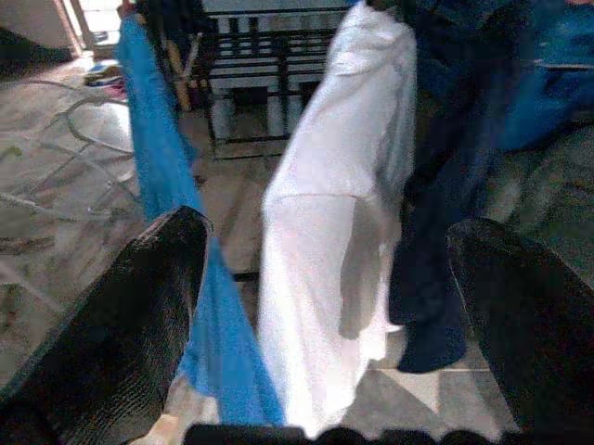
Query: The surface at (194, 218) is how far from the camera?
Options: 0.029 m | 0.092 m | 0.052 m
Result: 0.092 m
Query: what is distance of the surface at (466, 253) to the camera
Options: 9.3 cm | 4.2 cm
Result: 9.3 cm
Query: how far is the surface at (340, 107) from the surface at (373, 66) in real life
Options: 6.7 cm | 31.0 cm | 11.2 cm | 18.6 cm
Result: 6.7 cm
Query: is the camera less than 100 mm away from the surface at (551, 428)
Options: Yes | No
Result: Yes
